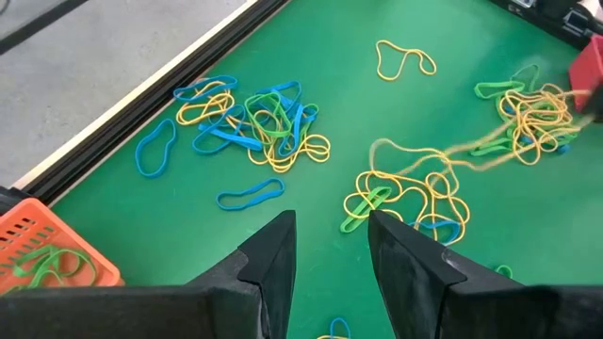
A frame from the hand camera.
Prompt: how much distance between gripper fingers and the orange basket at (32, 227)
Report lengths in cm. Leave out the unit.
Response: 30.7

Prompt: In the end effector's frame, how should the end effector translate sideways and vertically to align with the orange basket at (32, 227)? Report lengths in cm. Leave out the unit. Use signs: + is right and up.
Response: [-25.8, -8.5]

